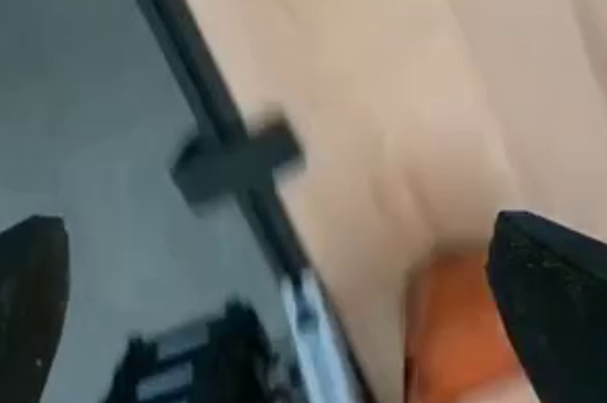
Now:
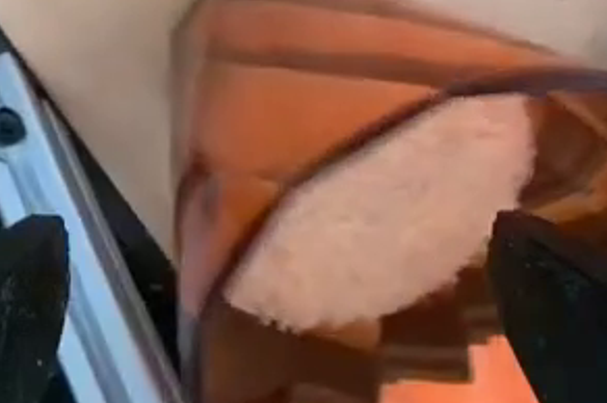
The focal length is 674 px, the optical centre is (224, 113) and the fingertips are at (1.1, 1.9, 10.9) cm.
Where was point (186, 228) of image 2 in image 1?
[412, 397]
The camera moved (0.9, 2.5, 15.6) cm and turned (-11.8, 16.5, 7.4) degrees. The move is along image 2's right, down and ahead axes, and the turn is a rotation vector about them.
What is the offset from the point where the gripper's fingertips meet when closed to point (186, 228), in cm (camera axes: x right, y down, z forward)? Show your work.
Same point in image 1: (412, 397)
Lens distortion: small
Without the rotation = (412, 397) rotated by (11.8, -16.5, -7.4) degrees = (231, 225)
Parallax in x = 231 - 186 = 45 px
Pixels from centre = 231 - 224 = 7 px
Depth = (focal length · move right - pixels from centre · move ahead) / parallax = (674 · 0.9 - 7 · 15.6) / 45 = (606.6 - 109.2) / 45 = 497.4 / 45 = 11.1 cm
Right of the camera = (x - centre x) · depth / focal length = (186 - 224) · 11.1 / 674 = -0.6 cm
Down from the camera = (y - centre y) · depth / focal length = (228 - 113) · 11.1 / 674 = 1.9 cm
Offset = (right, down, depth) - fingertips = (-0.6, 1.9, 11.1) - (1.1, 1.9, 10.9) = (-1.7, 0.0, 0.2) cm
Between the fingers? yes
